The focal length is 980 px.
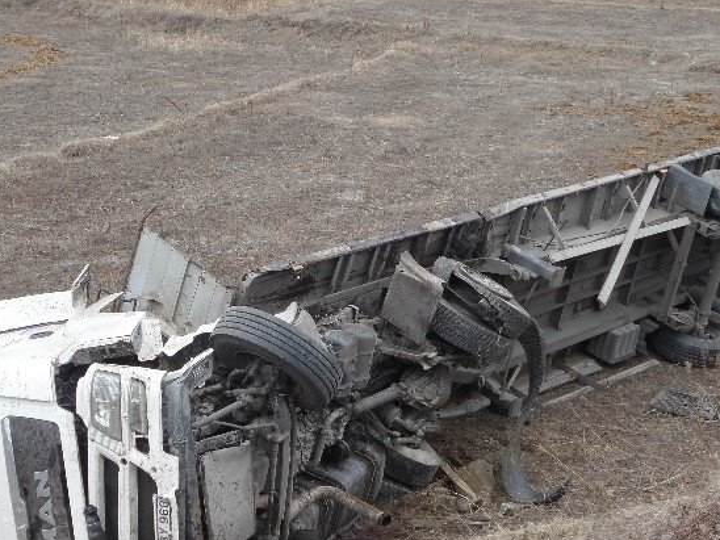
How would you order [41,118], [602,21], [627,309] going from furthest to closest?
[602,21], [41,118], [627,309]

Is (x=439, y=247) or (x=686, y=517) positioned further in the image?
(x=439, y=247)

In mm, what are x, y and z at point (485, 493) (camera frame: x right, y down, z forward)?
(866, 1542, 6853)

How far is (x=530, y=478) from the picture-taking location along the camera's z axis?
23.2 ft

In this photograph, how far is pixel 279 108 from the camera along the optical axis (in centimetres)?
1697

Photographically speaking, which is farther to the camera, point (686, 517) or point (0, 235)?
point (0, 235)

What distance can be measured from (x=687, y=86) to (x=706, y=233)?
1150 cm

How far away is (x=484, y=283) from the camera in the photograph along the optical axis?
6.83 m

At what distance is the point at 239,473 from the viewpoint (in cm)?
501

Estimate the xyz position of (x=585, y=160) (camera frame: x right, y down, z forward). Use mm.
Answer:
(3333, -1619, 14483)

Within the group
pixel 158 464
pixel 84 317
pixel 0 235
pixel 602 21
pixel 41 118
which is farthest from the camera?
pixel 602 21

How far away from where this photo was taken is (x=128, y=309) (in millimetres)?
6185

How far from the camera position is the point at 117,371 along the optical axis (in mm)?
4471

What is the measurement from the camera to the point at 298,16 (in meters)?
23.8

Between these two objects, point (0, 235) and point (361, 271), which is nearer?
point (361, 271)

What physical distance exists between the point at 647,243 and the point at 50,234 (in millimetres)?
6618

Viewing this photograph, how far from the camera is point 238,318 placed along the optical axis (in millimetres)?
4990

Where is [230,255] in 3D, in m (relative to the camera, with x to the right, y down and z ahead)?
(-1.42, -0.16, 10.66)

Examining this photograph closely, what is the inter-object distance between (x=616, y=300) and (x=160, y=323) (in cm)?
495

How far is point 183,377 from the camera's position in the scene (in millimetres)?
4546

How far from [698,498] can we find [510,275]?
268cm

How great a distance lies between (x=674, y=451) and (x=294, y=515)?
3444mm

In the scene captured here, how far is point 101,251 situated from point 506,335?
18.4 ft
